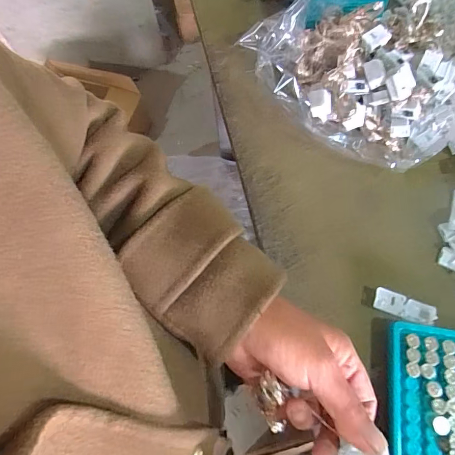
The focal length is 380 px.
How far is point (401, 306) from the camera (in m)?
0.351
